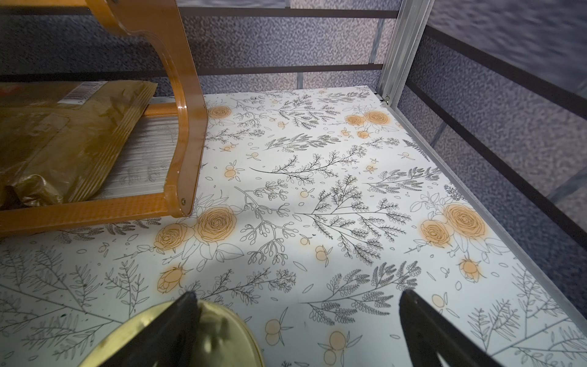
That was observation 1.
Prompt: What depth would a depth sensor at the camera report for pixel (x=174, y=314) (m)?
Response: Approx. 0.082 m.

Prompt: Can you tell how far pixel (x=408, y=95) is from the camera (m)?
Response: Approx. 0.428 m.

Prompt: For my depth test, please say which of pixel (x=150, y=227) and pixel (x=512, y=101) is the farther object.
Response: Pixel (x=512, y=101).

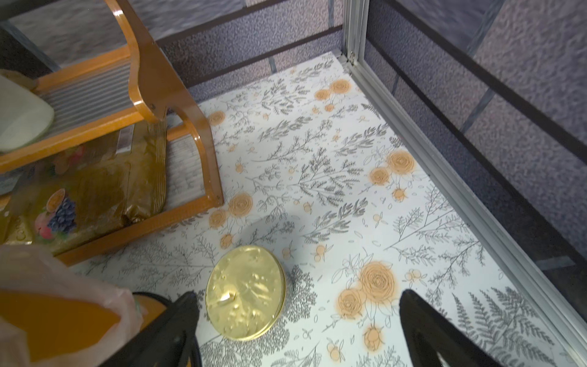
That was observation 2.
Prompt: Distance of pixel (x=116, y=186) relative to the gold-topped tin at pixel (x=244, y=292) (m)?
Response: Approx. 0.268 m.

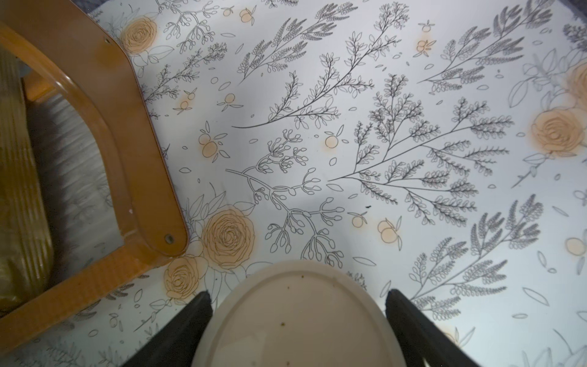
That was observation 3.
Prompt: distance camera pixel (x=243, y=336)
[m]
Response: Approx. 0.072 m.

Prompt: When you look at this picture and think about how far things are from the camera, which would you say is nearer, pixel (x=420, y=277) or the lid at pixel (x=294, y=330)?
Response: The lid at pixel (x=294, y=330).

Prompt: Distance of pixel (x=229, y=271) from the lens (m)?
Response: Approx. 0.140 m.

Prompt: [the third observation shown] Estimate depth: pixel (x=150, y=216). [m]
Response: Approx. 0.124 m.

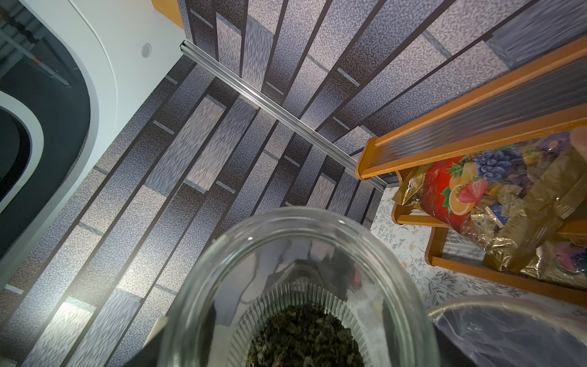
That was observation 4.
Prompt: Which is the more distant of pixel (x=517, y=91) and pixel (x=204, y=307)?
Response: Pixel (x=517, y=91).

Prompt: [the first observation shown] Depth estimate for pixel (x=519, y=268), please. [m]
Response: Approx. 0.189 m.

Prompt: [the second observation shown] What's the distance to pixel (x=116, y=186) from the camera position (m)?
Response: Approx. 0.315 m.

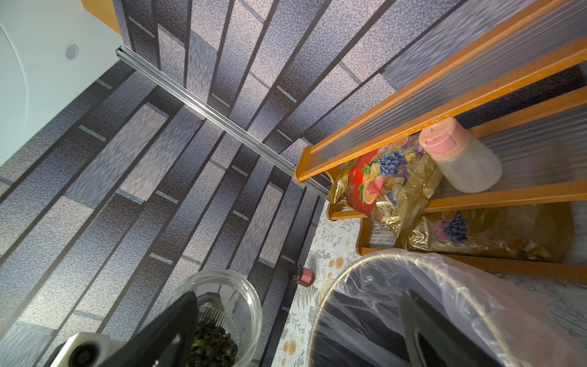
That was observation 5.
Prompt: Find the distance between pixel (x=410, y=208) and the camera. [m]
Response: Approx. 0.352 m.

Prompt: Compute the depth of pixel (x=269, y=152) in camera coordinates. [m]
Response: Approx. 0.903 m.

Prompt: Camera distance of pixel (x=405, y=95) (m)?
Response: Approx. 0.336 m.

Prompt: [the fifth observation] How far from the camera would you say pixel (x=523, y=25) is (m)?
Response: Approx. 0.217 m.

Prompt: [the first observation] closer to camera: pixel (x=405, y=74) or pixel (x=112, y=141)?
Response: Pixel (x=112, y=141).

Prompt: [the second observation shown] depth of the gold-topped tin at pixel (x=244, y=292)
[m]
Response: Approx. 0.210 m.

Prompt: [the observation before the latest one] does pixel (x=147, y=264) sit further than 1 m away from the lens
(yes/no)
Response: No.

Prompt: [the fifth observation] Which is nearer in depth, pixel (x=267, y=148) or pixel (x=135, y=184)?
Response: Pixel (x=135, y=184).

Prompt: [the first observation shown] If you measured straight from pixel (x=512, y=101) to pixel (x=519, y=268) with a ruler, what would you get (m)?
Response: Approx. 0.189 m.

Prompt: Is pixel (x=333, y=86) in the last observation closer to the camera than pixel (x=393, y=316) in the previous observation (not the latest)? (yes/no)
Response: No.

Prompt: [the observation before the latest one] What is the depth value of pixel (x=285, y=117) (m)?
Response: Approx. 0.806 m.

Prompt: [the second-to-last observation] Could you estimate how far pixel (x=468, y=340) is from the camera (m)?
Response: Approx. 0.224 m.

